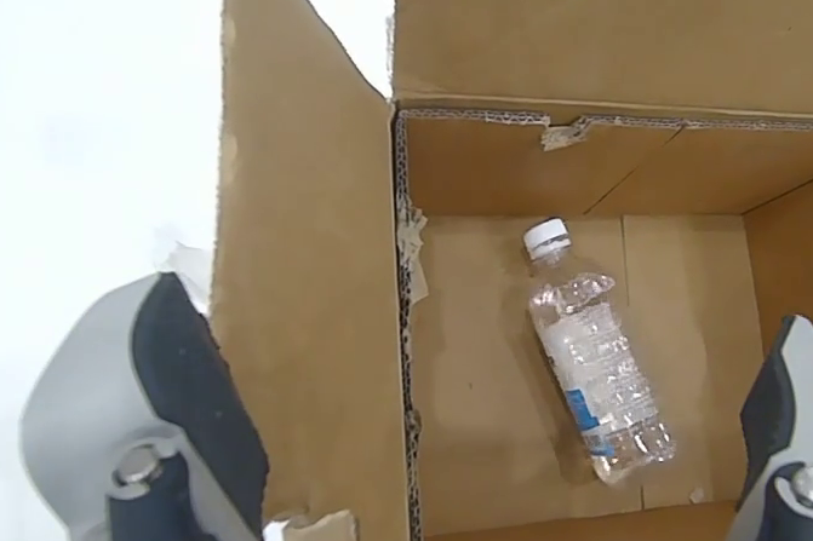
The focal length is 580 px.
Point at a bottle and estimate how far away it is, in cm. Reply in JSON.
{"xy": [577, 324], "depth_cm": 39.3}
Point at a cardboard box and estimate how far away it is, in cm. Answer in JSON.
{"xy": [674, 40], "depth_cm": 26.3}
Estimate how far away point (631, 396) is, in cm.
39.3
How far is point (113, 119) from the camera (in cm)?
38.4
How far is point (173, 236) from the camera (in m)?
0.381
